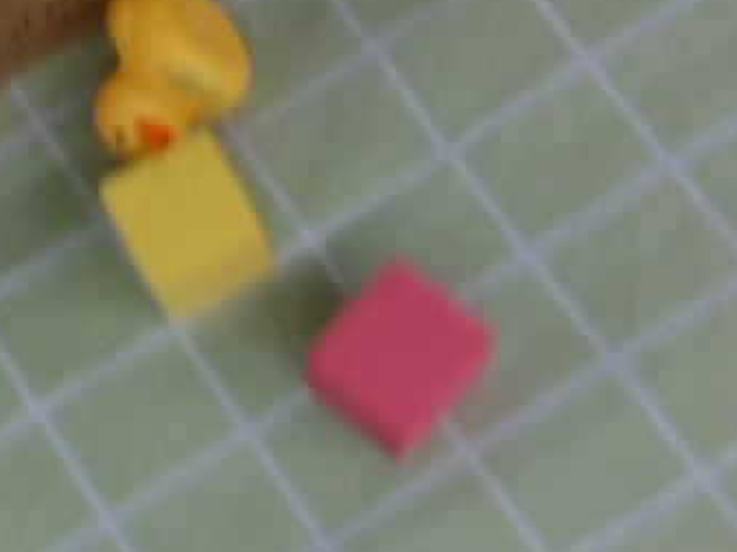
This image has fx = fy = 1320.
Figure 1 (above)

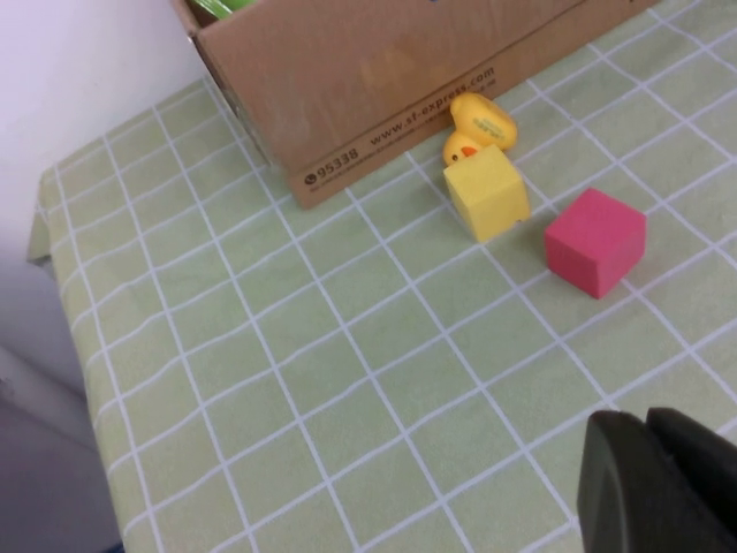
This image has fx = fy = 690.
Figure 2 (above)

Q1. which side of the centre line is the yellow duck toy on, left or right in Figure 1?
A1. left

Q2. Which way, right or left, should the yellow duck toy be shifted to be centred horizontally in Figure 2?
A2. left

